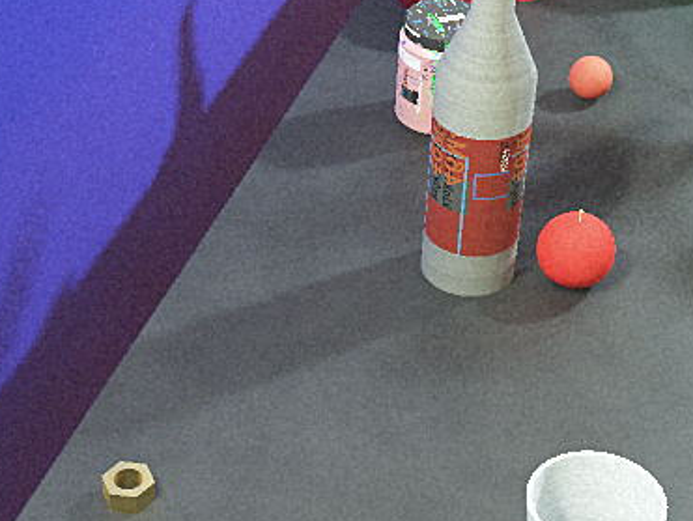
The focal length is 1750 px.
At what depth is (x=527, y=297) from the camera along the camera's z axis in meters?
1.40

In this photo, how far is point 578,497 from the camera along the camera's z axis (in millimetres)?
1136

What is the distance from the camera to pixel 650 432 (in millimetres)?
1279

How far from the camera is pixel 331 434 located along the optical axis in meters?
1.27

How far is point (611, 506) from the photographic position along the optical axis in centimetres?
113.5
